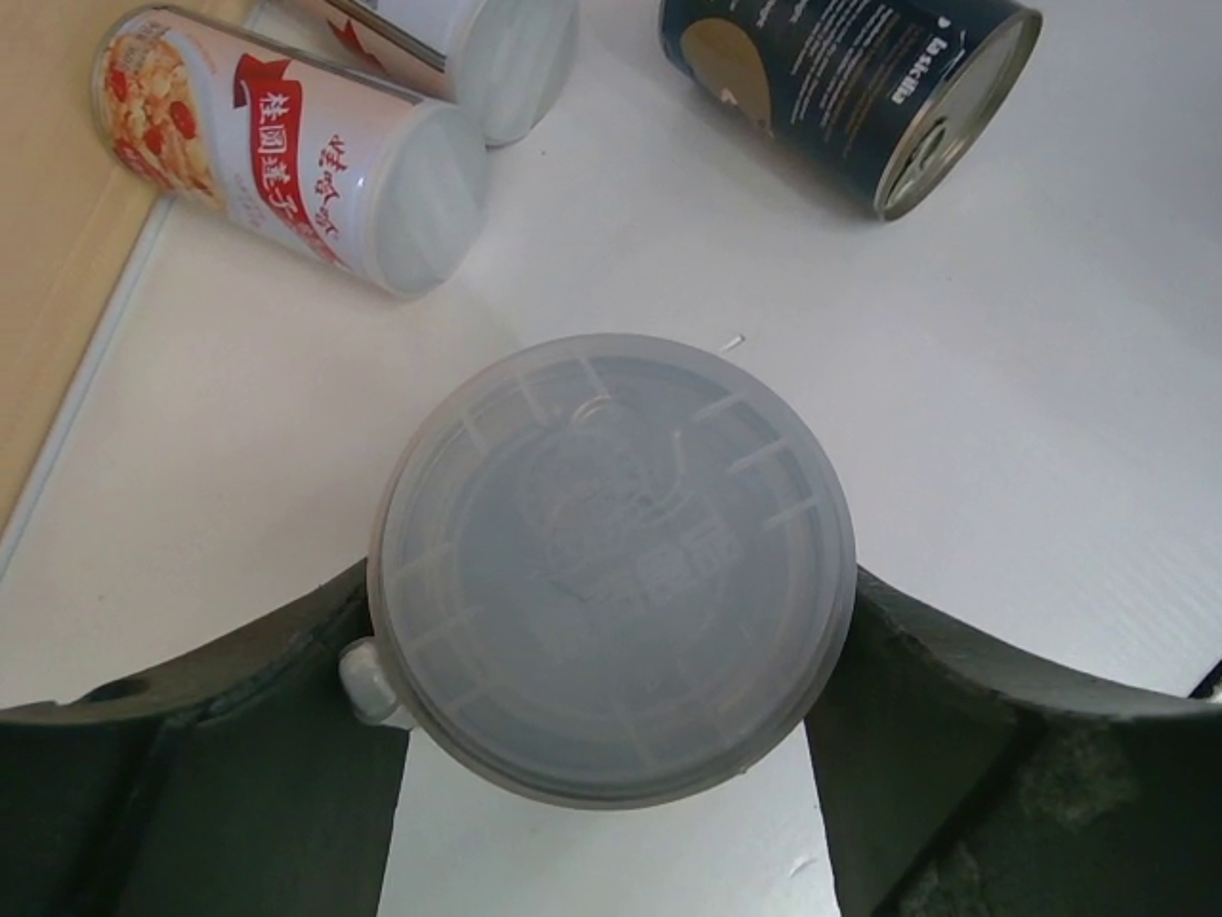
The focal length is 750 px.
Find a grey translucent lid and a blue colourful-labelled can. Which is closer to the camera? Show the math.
Grey translucent lid: at (613, 572), depth ≈ 9.7 cm
Blue colourful-labelled can: at (884, 86), depth ≈ 22.6 cm
Comparison: 9.7 < 22.6
Closer to the camera: grey translucent lid
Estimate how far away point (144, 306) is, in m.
0.286
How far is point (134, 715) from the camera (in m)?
0.063
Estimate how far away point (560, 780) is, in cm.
9.1
